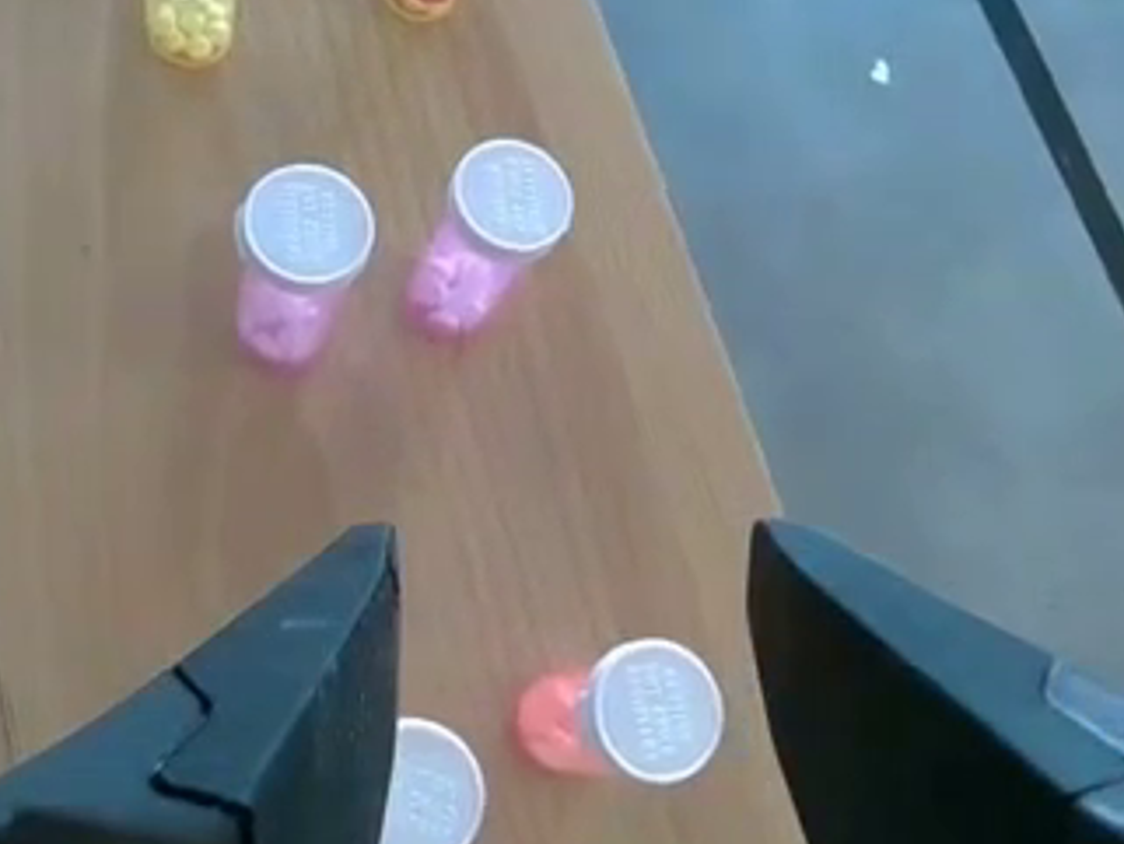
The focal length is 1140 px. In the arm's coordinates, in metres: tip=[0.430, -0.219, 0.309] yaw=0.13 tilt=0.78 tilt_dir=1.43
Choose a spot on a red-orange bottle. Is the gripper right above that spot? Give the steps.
Red-orange bottle: at (618, 716)
Going straight down, the gripper lands at: (346, 715)
Error right in the image ≈ 0.043 m
Error up in the image ≈ -0.005 m
Image right, in the arm's axes = (cos(yaw), sin(yaw)) = (cos(0.13), sin(0.13)) = (0.992, 0.130)
Image up, in the arm's axes = (-sin(yaw), cos(yaw)) = (-0.130, 0.992)
Move = error right · image right + error up · image up = 0.043 · (0.992, 0.130) + (-0.005) · (-0.130, 0.992) = (0.043, 0.001) m
Goal = tip + move = (0.430, -0.219) + (0.043, 0.001) = (0.473, -0.218) m
Distance to move = √(0.043² + 0.001²) = 0.043 m
Lined up (within 0.02 m)? 0.043 ≥ 0.02, so no
